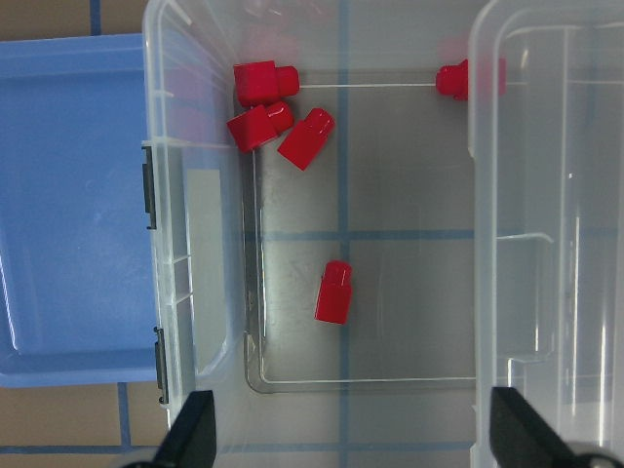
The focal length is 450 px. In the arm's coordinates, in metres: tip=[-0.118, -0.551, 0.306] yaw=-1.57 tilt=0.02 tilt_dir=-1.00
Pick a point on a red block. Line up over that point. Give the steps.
Red block: pixel (304, 141)
Where the gripper would land: (324, 261)
Offset right in the image ≈ -0.017 m
Offset up in the image ≈ 0.117 m
Image right, in the arm's axes = (cos(yaw), sin(yaw)) = (cos(-1.57), sin(-1.57)) = (0.001, -1.000)
Image up, in the arm's axes = (-sin(yaw), cos(yaw)) = (1.000, 0.001)
Move = offset right * image right + offset up * image up = -0.017 * (0.001, -1.000) + 0.117 * (1.000, 0.001) = (0.117, 0.017) m
New position = tip + move = (-0.118, -0.551) + (0.117, 0.017) = (-0.001, -0.534) m
Distance to move = sqrt(0.117^2 + 0.017^2) = 0.118 m
Already lined up (within 0.02 m)? 0.118 >= 0.02, so no
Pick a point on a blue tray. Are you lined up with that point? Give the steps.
Blue tray: pixel (79, 317)
Where the gripper would land: (324, 261)
Offset right in the image ≈ -0.257 m
Offset up in the image ≈ -0.052 m
Image right, in the arm's axes = (cos(yaw), sin(yaw)) = (cos(-1.57), sin(-1.57)) = (0.001, -1.000)
Image up, in the arm's axes = (-sin(yaw), cos(yaw)) = (1.000, 0.001)
Move = offset right * image right + offset up * image up = -0.257 * (0.001, -1.000) + (-0.052) * (1.000, 0.001) = (-0.052, 0.257) m
New position = tip + move = (-0.118, -0.551) + (-0.052, 0.257) = (-0.170, -0.294) m
Distance to move = sqrt((-0.052)^2 + 0.257^2) = 0.262 m
Lined up (within 0.02 m)? 0.262 >= 0.02, so no
